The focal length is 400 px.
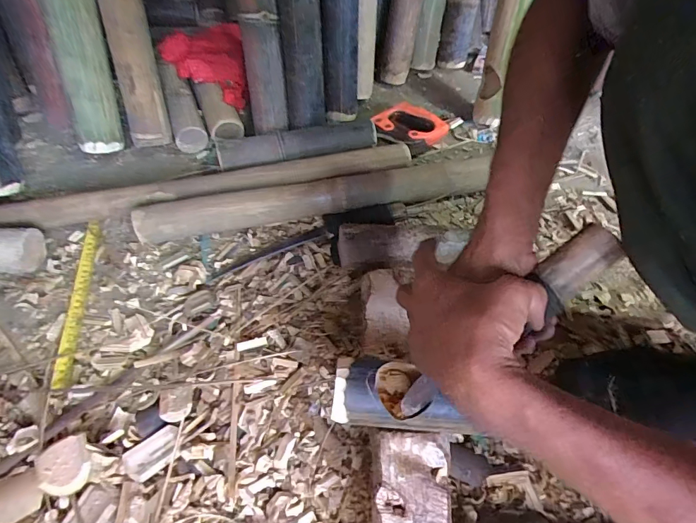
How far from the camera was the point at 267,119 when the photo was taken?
692mm

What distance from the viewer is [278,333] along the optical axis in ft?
1.689

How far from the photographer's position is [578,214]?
2.176 feet

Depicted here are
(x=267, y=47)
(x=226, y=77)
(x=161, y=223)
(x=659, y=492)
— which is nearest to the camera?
(x=659, y=492)

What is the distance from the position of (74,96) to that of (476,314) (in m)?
0.679

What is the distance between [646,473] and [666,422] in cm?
22.4

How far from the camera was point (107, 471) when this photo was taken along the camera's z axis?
421 mm

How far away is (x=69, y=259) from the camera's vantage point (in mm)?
573

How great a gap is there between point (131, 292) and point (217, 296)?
4.59 inches

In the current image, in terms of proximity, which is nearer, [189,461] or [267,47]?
[189,461]

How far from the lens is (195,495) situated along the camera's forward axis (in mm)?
405

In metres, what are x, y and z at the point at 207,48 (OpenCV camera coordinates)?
(-0.260, -0.394, 0.749)

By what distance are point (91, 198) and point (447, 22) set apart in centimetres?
74.4

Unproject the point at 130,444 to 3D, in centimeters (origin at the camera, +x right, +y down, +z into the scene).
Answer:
(-23.0, 19.3, 42.8)

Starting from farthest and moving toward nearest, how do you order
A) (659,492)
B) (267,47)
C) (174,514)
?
(267,47) → (174,514) → (659,492)

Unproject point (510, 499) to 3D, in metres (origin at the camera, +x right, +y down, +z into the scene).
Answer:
(0.167, 0.245, 0.416)

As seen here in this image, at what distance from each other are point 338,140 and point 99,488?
21.83 inches

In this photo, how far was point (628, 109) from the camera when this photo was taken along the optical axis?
0.206 m

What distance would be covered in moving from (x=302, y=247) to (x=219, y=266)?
122mm

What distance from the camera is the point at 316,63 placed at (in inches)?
26.74

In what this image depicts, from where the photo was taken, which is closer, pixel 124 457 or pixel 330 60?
pixel 124 457

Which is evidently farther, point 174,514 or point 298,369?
point 298,369

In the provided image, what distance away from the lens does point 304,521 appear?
1.324 feet
